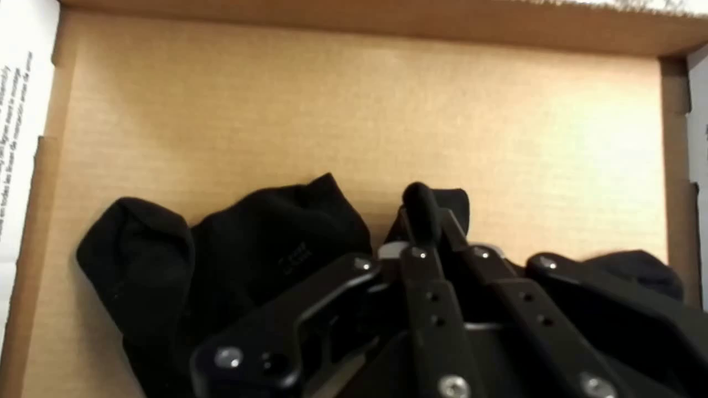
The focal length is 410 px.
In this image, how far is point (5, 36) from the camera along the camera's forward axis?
208 mm

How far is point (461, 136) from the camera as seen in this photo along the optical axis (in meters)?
0.25

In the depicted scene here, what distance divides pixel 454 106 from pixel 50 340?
27.0cm

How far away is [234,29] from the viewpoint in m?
0.25

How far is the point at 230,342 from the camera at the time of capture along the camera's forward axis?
0.292 feet

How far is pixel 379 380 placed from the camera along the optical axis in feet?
0.27

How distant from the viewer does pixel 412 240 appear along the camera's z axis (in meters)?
0.14

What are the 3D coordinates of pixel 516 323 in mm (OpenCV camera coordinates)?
(36, 28, 91)

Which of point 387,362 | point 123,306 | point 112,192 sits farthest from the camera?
point 112,192

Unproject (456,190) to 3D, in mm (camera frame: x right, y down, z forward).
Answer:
(56, -5, 229)

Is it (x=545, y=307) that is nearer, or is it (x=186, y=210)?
(x=545, y=307)

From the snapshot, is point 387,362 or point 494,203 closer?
point 387,362

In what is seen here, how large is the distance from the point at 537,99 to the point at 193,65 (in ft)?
0.71

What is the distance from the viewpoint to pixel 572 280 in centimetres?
11.2

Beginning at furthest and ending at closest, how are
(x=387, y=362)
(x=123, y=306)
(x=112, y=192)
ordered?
(x=112, y=192)
(x=123, y=306)
(x=387, y=362)

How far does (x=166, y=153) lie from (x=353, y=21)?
0.449ft

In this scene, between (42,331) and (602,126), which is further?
(602,126)

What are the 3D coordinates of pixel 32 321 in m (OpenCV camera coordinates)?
(-0.179, 0.067, 0.225)

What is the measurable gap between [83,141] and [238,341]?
0.696ft

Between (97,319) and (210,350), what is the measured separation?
0.18 metres

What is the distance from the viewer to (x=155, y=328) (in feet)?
0.67

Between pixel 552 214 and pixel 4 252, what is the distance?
0.30m

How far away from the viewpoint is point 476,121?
0.25 metres
